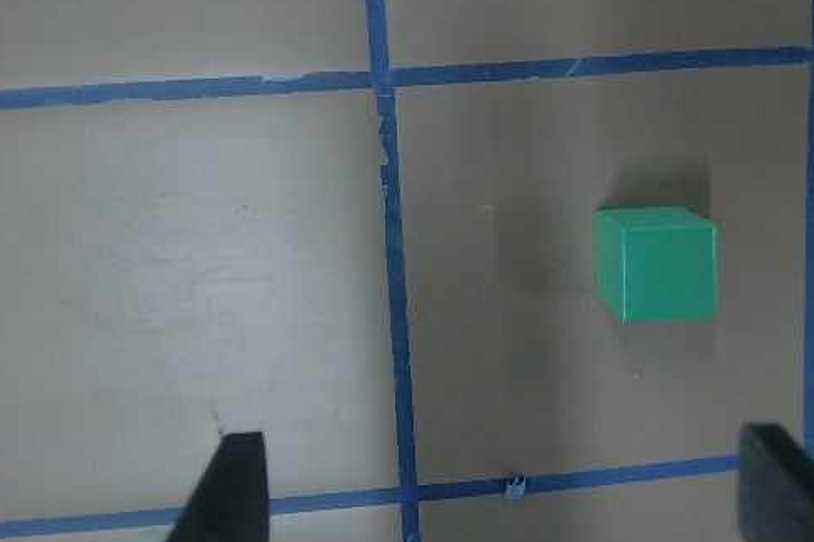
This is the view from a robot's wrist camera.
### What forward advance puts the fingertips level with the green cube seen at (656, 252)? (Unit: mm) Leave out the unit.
226

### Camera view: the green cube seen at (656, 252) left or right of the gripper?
right

